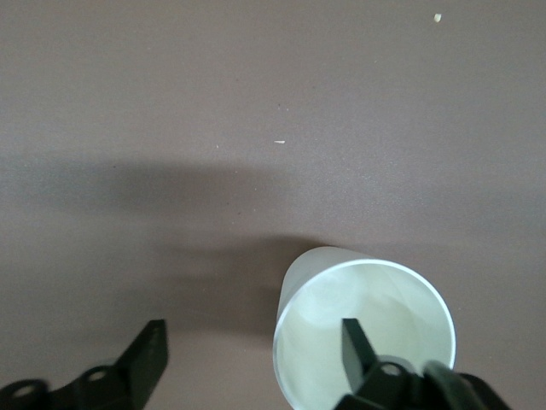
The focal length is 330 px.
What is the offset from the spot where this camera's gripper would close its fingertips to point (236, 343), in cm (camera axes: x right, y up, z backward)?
(-1.4, -2.9, -5.0)

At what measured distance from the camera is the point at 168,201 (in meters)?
0.205

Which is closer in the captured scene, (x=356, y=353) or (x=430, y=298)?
(x=356, y=353)

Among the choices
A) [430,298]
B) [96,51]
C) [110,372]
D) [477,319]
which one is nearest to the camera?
[110,372]

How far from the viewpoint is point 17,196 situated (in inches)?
7.90

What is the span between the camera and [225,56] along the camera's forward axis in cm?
20.1

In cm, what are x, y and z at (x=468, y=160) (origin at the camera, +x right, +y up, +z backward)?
(12.6, 3.0, -21.3)

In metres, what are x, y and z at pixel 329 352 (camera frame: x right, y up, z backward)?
(0.031, -0.082, -0.185)

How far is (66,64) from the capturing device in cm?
19.7

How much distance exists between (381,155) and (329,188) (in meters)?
0.039

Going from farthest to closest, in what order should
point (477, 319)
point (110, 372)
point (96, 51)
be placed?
1. point (477, 319)
2. point (96, 51)
3. point (110, 372)

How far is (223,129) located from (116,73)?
0.072 meters

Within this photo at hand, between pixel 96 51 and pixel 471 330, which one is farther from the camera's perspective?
pixel 471 330

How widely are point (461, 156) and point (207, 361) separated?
0.696 feet

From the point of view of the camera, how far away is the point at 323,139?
0.681ft

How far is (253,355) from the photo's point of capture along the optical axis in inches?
8.45

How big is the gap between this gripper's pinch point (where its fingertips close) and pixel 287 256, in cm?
5.8

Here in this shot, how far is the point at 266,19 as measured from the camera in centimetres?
20.1

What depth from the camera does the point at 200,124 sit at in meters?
0.203

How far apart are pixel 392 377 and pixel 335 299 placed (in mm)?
106

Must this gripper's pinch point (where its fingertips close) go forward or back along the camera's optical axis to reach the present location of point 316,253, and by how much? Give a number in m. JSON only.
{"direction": "forward", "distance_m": 0.030}

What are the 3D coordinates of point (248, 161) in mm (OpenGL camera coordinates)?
(-16, 28, -206)

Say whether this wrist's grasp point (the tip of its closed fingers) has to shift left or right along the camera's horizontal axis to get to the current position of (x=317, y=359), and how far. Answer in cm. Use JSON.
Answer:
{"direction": "right", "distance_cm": 3.4}

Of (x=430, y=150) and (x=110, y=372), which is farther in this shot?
(x=430, y=150)

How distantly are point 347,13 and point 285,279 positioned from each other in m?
0.169

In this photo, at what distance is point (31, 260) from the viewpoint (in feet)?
0.668
